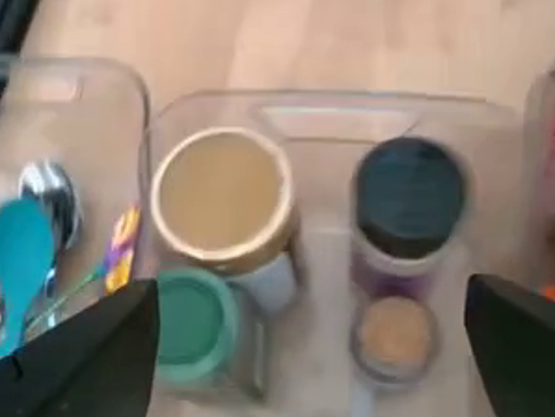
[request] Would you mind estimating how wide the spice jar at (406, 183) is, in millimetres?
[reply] 38 millimetres.
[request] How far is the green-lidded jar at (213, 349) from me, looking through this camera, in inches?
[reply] 8.6 inches.
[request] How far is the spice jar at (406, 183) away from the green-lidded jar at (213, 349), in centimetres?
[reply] 9.5 centimetres.
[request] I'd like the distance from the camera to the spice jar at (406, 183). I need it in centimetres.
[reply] 22.9 centimetres.
